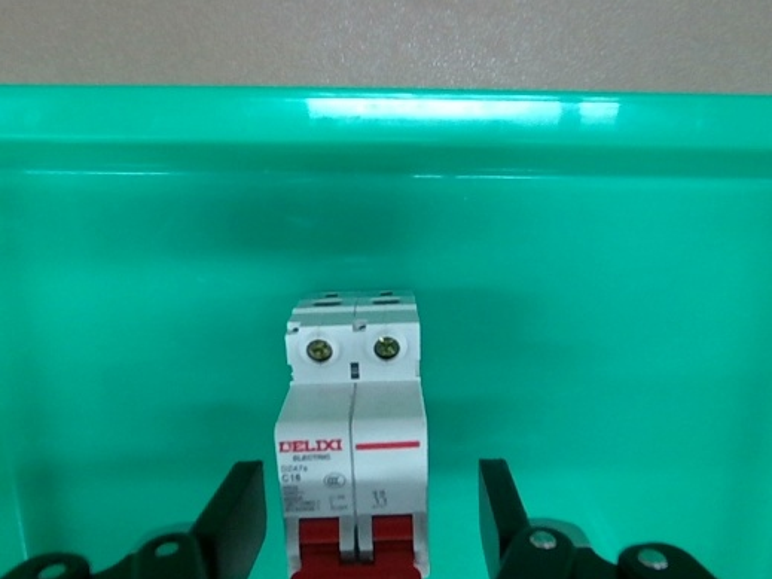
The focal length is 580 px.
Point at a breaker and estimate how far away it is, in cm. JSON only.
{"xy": [353, 426], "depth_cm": 14.2}
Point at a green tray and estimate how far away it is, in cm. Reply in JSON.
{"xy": [644, 273], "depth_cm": 19.2}
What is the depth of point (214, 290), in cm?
19.1
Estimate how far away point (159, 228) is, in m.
0.185
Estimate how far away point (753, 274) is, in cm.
19.3
